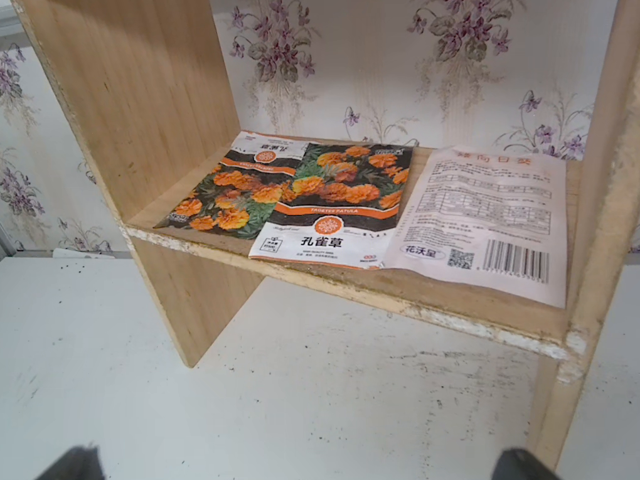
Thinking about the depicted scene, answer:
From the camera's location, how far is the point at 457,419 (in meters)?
0.446

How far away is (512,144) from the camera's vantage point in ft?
1.952

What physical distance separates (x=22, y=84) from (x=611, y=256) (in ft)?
2.518

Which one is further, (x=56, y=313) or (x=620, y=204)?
(x=56, y=313)

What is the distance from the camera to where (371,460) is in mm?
424

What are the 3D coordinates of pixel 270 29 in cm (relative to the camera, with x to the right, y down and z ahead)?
(-6.7, -25.5, 53.8)

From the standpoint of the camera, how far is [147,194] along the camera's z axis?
412mm

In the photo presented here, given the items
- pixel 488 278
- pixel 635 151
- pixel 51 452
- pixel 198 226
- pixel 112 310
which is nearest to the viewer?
pixel 635 151

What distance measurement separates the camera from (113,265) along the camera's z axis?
0.722 meters

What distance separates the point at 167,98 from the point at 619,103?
0.371 meters

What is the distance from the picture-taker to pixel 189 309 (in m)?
0.504

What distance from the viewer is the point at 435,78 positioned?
56.0 cm

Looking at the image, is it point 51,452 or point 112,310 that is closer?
point 51,452

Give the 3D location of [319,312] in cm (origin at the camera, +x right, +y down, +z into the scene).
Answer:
(-0.4, 9.1, 57.9)

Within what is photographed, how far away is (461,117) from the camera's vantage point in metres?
0.584

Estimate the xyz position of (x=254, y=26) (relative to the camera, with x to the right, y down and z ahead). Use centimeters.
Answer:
(-8.7, -25.9, 53.7)

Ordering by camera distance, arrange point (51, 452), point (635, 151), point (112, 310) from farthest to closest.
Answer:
1. point (112, 310)
2. point (51, 452)
3. point (635, 151)

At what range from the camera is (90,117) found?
0.345m

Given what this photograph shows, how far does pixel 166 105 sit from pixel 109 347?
0.345 m

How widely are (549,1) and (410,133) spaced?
206 millimetres

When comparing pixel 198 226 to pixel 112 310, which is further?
pixel 112 310

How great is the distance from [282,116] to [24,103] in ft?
1.393

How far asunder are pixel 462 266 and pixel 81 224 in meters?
0.729
